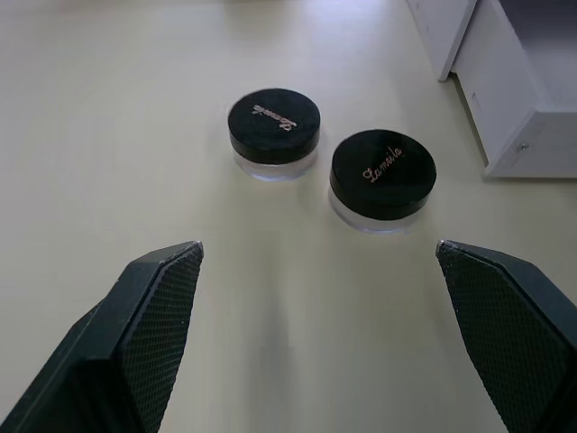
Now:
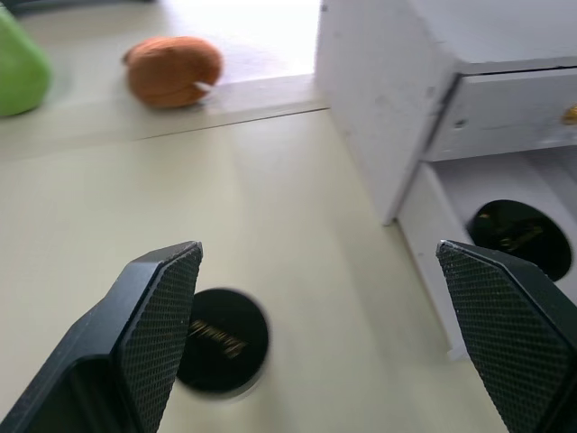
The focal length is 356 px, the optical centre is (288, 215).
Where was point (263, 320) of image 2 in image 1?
[316, 111]
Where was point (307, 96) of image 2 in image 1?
out of view
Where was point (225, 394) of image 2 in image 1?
[276, 158]
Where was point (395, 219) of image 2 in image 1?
[452, 73]
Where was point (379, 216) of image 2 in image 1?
[436, 74]
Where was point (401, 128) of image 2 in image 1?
out of view
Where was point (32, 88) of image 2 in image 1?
out of view
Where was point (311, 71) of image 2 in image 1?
out of view
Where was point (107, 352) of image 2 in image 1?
on the gripper
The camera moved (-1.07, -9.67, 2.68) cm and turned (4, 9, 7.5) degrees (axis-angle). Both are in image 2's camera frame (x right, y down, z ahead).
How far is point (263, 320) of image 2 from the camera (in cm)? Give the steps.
In image 1: (316, 111)
Lens distortion: small
Without the rotation = (316, 111) rotated by (-4, -9, -7.5) degrees = (248, 138)
Shift in y = 138 − 320 = -182 px
Pixels from centre = 138 − 215 = -77 px
Depth = (focal length × move down − pixels from centre × move ahead) ÷ shift = (356 × (-9.67) − (-77) × 2.68) ÷ (-182) = (-3442.52 − (-206.36)) ÷ (-182) = -3236.16 ÷ (-182) = 17.8 cm
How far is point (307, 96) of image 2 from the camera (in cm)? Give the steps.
In image 1: out of view, so can't triangulate
Depth ≈ 33.9 cm
